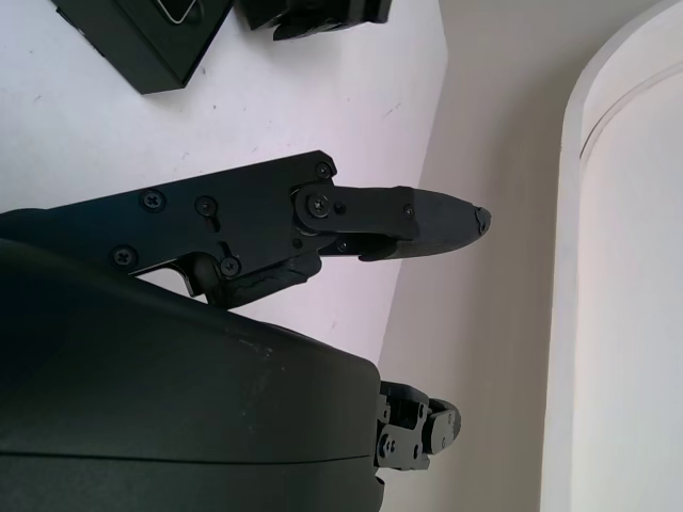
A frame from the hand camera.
Query: How far does the spot at pixel [367, 177] lie from the point of view of this shot? (Unit: metres) Answer in JSON.
Result: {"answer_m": 0.617}
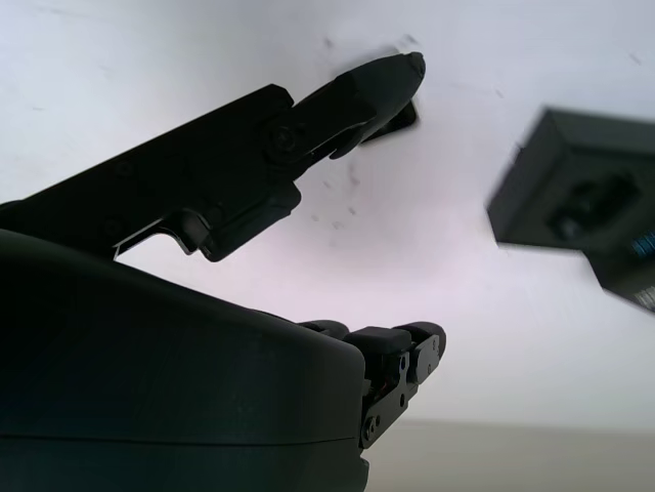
Query: How far does the spot at pixel [84, 107] lie from the point of view of this shot? (Unit: metres) Answer in JSON.
Result: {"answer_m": 0.251}
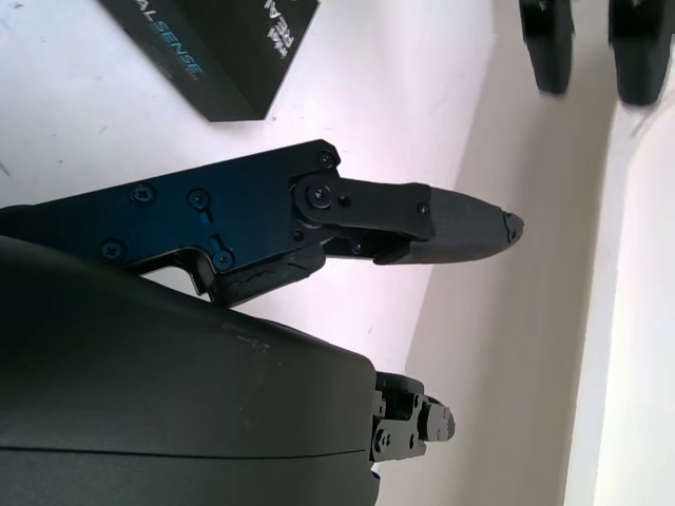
Query: How far does the spot at pixel [507, 270] lie from the point of view of this shot? (Unit: metres) Answer in JSON.
Result: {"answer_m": 0.738}
